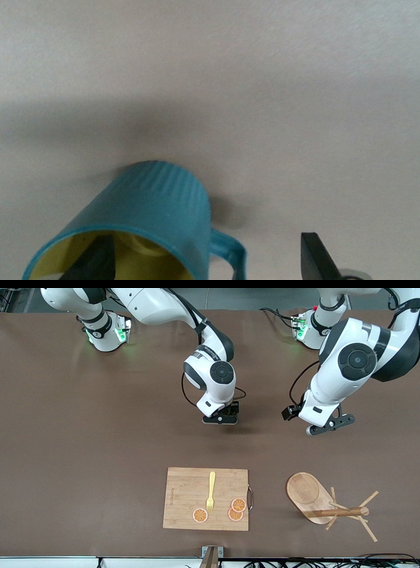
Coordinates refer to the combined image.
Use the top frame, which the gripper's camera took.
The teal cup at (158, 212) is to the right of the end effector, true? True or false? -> false
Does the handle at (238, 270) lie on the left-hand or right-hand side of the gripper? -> Right, judging by the image.
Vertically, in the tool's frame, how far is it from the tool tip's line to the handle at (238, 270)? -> Target offset 4.0 cm down.
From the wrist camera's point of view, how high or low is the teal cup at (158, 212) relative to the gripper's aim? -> Offset is 1.6 cm up.
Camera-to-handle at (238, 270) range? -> About 20.6 cm from the camera.
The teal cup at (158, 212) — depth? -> It's roughly 15.9 cm from the lens.
